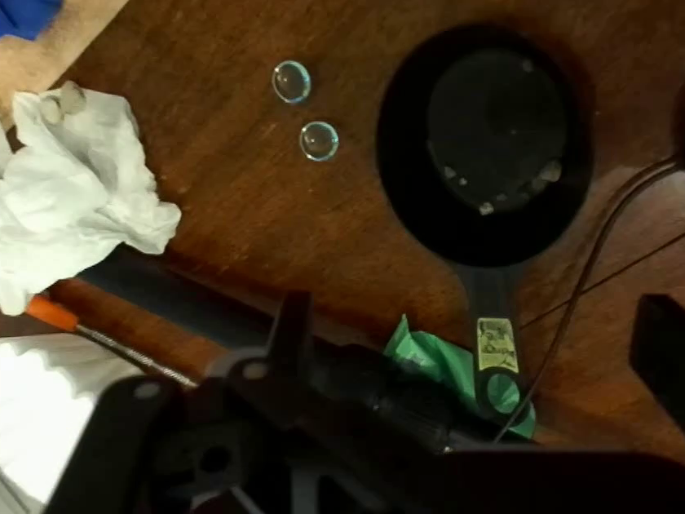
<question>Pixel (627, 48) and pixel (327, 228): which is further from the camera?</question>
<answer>Pixel (327, 228).</answer>
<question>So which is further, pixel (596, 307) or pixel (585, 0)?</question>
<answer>Pixel (596, 307).</answer>
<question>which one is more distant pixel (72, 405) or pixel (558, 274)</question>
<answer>Pixel (72, 405).</answer>
